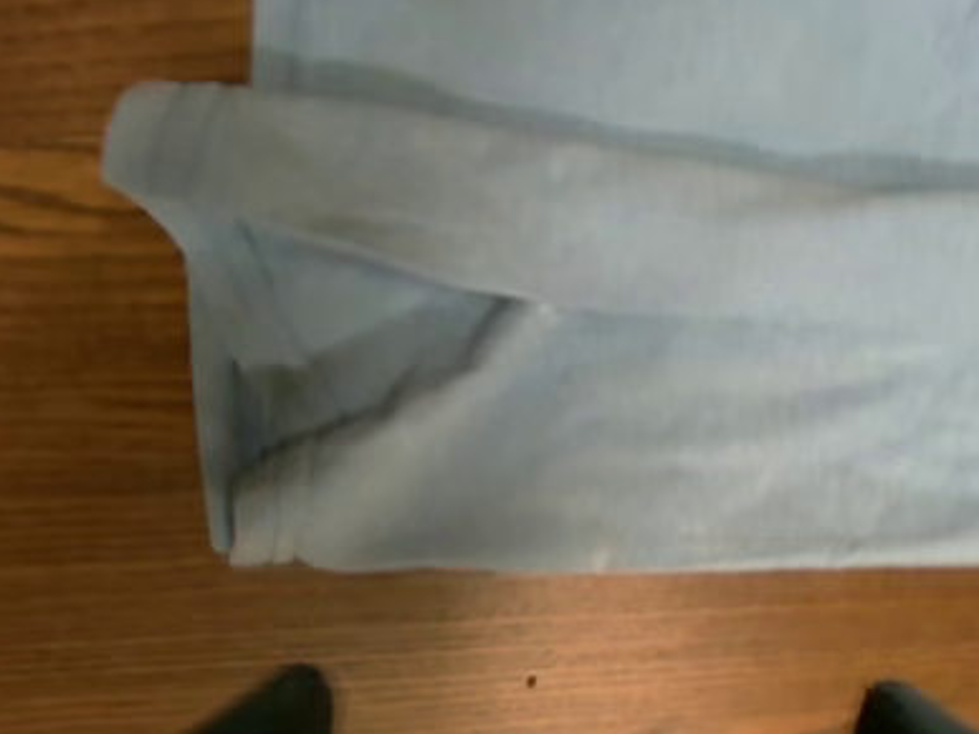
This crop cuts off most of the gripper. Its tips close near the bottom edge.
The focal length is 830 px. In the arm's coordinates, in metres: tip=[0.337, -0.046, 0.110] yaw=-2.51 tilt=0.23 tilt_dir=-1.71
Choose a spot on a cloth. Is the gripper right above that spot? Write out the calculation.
Cloth: pixel (729, 264)
Going straight down, the gripper lands at: (522, 416)
Gap right in the image ~ 0.050 m
Gap up in the image ~ 0.038 m
Image right, in the arm's axes = (cos(yaw), sin(yaw)) = (cos(-2.51), sin(-2.51)) = (-0.807, -0.590)
Image up, in the arm's axes = (-sin(yaw), cos(yaw)) = (0.590, -0.807)
Move = gap right * image right + gap up * image up = 0.050 * (-0.807, -0.590) + 0.038 * (0.590, -0.807) = (-0.018, -0.060) m
Target = tip + move = (0.337, -0.046) + (-0.018, -0.060) = (0.319, -0.106) m
Length of the move = sqrt((-0.018)**2 + (-0.060)**2) = 0.063 m
Lined up (within 0.02 m)? 0.063 >= 0.02, so no
